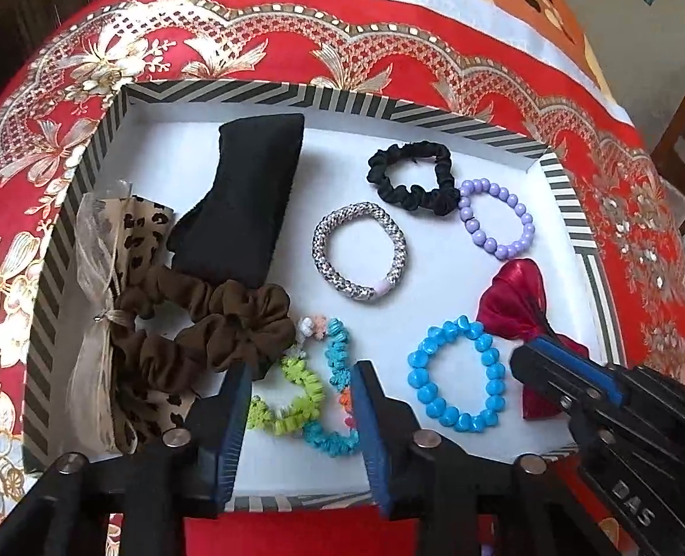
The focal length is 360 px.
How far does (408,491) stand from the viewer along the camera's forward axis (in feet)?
0.23

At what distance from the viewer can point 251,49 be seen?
0.25 m

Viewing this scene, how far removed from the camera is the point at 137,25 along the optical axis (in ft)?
0.75

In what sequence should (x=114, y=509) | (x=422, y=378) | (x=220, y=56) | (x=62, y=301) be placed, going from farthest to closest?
(x=220, y=56), (x=422, y=378), (x=62, y=301), (x=114, y=509)

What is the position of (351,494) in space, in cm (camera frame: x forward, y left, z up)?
(13.3, -0.6, -9.0)

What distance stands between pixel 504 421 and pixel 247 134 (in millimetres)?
211

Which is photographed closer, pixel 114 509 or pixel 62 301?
pixel 114 509

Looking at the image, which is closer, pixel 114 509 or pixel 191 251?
pixel 114 509

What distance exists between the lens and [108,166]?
0.17 meters

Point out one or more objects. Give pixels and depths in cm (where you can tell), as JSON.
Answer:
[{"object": "hair tie", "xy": [413, 178]}, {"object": "beaded bracelet", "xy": [498, 222]}, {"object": "tray", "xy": [163, 96], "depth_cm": 19.0}, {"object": "bed", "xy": [10, 207], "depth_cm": 15.8}, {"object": "scrunchies", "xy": [210, 331], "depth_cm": 14.7}]

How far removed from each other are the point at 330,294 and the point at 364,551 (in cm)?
13.3

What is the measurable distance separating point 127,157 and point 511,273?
9.56 inches

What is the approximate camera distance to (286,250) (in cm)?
19.1

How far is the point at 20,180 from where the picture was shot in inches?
6.59

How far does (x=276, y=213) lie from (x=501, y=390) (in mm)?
155

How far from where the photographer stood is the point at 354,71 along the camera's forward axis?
26.7 cm

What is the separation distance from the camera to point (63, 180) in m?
0.18

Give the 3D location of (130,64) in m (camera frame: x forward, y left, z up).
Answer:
(0.228, 0.172, 0.184)
